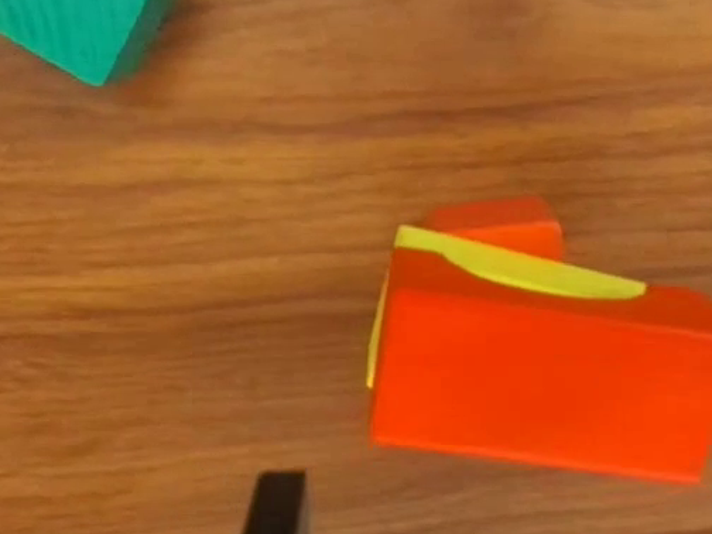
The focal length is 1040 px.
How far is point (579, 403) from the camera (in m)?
0.174
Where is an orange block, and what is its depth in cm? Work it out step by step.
Location: (547, 379)
Opposite edges: (539, 464), (564, 295)
Size in the image = sqrt((564 - 539)**2 + (464 - 295)**2) = 171 px
Actual size ~ 2.9 cm
Distance = focal length * actual size / size in the image = 1040 * 2.9 / 171 = 17.6 cm
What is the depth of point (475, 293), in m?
0.173
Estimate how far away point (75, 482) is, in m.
0.284
